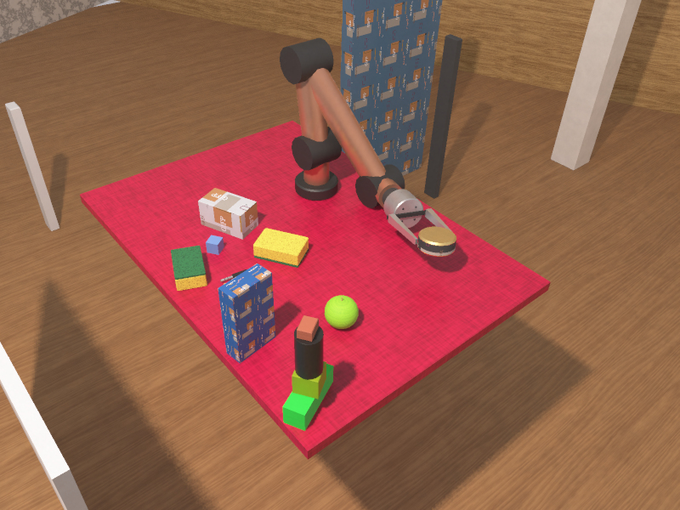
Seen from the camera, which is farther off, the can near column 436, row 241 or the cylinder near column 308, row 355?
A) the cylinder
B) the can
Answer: B
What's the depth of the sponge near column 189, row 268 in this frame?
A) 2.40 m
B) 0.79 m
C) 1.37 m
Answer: C
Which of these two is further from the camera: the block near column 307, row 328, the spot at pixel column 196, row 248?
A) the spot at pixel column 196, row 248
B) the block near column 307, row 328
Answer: A
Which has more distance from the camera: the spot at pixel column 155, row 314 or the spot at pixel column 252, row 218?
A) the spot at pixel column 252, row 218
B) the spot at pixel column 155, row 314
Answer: B
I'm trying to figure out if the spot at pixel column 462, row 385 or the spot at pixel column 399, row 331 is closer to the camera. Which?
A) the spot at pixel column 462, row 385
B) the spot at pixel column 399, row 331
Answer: B
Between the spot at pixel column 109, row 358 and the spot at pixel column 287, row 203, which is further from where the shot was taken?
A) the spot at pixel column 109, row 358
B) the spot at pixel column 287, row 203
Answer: A
